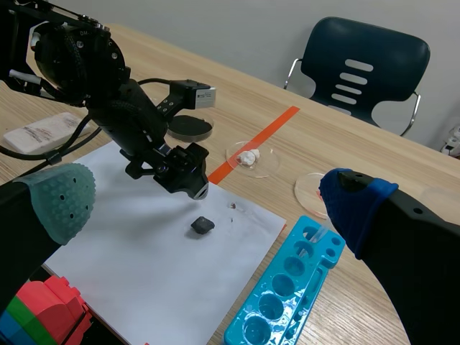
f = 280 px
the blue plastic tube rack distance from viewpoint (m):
0.221
